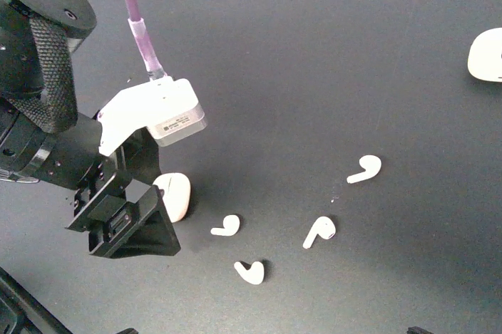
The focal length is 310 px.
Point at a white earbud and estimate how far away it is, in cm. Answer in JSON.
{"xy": [253, 274], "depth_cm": 26.3}
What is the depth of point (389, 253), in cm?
23.7
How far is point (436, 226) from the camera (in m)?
0.231
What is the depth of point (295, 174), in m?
0.294
